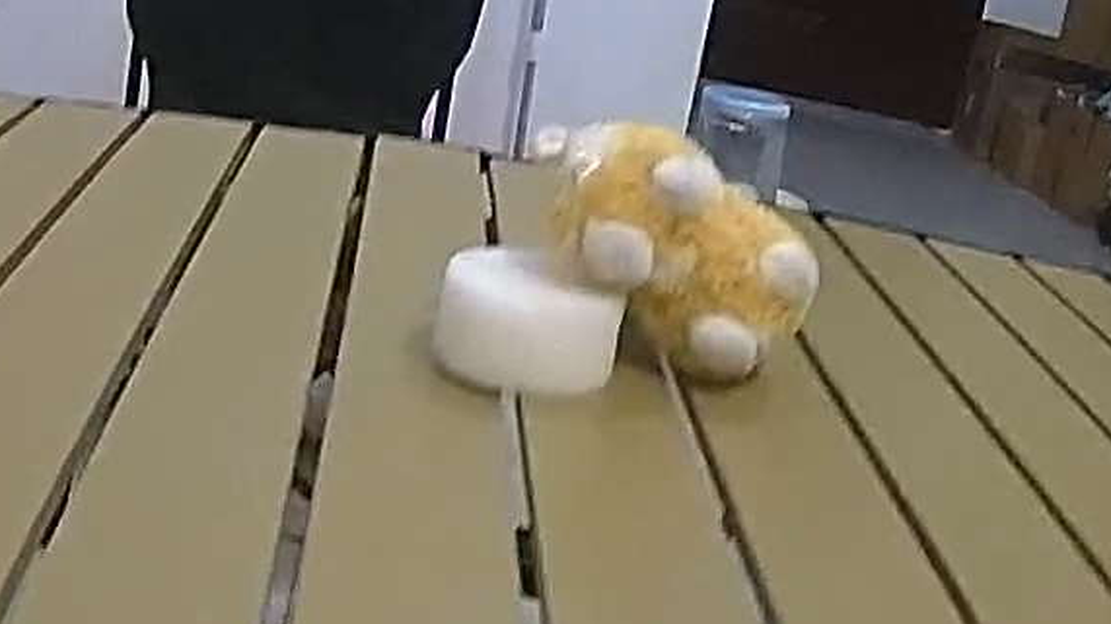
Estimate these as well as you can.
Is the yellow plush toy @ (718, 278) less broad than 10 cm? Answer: yes
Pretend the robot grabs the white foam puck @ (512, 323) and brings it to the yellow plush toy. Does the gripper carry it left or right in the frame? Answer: right
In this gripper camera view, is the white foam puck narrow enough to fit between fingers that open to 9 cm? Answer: yes
